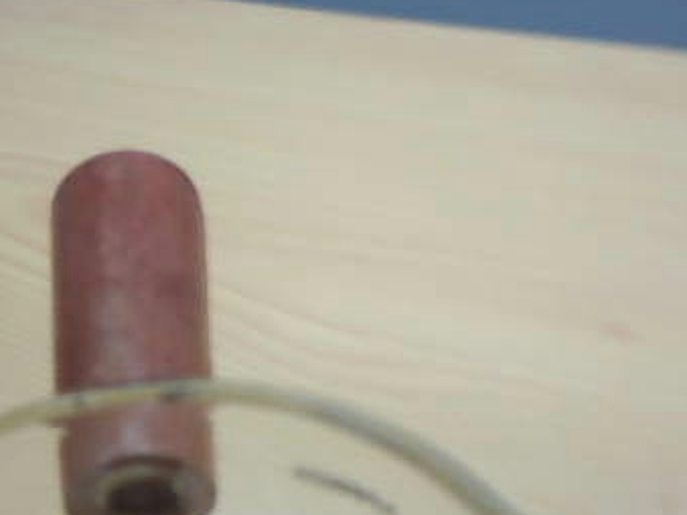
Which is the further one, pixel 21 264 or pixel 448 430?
pixel 21 264

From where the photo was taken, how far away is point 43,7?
1.676 feet

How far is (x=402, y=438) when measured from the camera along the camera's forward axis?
0.818ft

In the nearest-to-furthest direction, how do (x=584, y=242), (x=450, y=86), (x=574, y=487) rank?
(x=574, y=487)
(x=584, y=242)
(x=450, y=86)

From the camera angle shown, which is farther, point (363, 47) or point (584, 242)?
point (363, 47)

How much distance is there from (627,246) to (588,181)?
0.041 metres

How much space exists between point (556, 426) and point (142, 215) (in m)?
0.180

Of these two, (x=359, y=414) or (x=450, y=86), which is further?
(x=450, y=86)

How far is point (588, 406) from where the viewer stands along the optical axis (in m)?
0.263

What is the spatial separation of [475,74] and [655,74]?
7.8 cm

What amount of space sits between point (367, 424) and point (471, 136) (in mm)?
168

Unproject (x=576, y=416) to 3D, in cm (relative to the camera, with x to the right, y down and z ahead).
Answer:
(6.6, 4.5, 26.0)

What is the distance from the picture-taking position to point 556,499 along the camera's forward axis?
0.778 feet

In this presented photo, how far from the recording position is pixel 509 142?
377 millimetres

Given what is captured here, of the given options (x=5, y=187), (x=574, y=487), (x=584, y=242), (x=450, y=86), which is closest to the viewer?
(x=574, y=487)

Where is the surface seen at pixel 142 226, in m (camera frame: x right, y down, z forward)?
(-0.023, -0.004, 0.104)

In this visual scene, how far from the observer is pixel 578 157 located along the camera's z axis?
36.7cm

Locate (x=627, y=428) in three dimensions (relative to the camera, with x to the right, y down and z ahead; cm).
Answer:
(7.9, 4.8, 25.5)

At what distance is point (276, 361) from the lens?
0.282 m

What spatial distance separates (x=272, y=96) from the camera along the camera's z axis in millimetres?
418

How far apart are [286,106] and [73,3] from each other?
176mm

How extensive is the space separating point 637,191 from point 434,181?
7.4 cm

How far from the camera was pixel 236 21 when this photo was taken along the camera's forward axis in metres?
0.485
